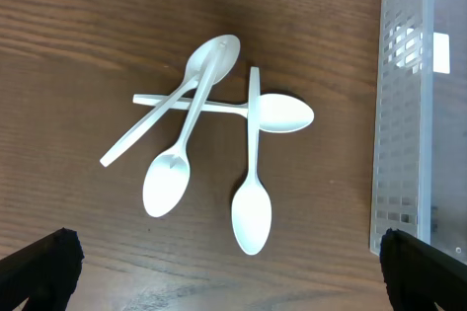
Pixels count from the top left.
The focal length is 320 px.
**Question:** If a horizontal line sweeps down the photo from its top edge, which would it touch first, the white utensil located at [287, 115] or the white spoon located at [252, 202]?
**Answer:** The white utensil.

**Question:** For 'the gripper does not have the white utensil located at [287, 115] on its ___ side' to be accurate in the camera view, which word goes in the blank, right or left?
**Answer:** Left.

